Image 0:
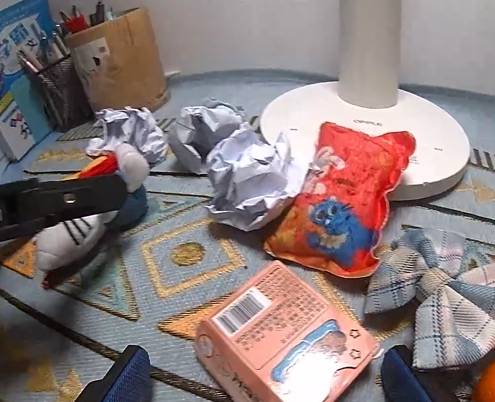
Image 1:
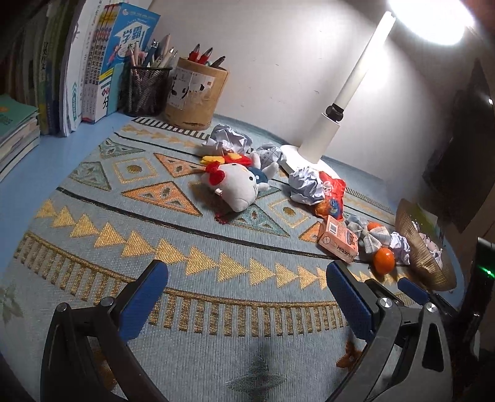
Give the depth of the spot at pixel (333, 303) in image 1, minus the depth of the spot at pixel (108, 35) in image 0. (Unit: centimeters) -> -8.7cm
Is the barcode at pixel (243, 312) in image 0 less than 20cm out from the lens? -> Yes
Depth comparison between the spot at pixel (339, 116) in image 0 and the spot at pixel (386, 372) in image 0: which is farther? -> The spot at pixel (339, 116) in image 0
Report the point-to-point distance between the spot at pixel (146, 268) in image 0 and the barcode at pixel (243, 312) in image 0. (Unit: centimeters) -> Around 7.4cm
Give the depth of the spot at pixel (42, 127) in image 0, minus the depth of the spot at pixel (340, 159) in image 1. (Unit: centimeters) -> -8.4cm
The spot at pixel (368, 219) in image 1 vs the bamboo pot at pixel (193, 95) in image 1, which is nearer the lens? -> The bamboo pot at pixel (193, 95) in image 1
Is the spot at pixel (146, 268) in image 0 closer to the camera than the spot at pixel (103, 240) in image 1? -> No
